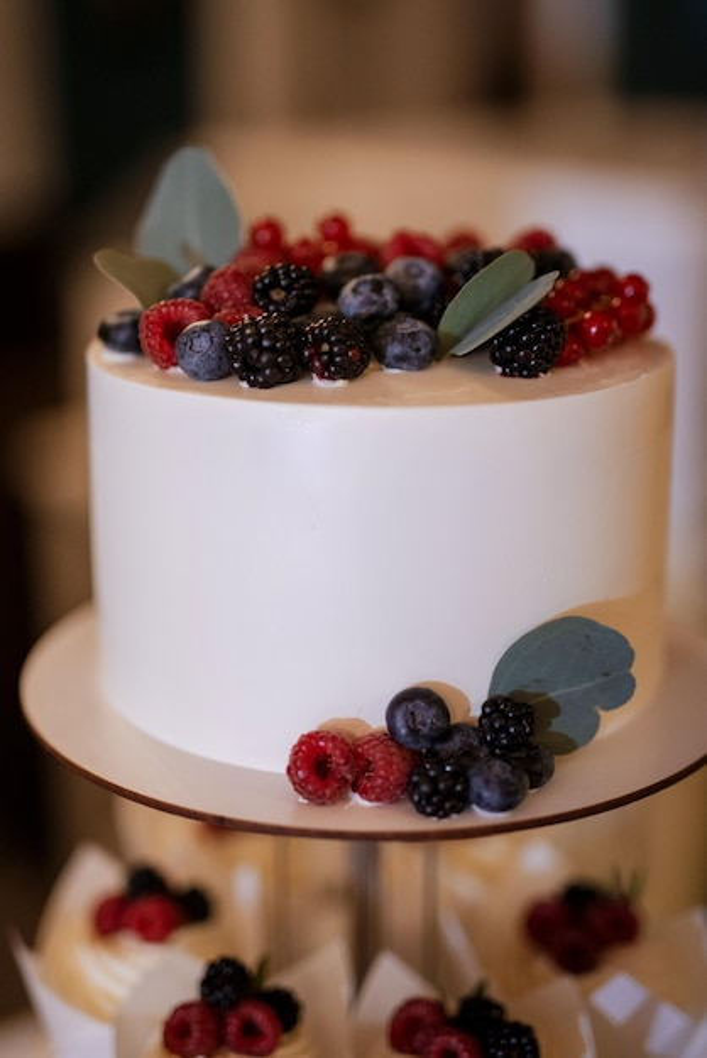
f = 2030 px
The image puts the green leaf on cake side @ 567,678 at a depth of 54.2 cm.
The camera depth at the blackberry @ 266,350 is 53.6 cm.
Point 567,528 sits 54.7 cm from the camera.
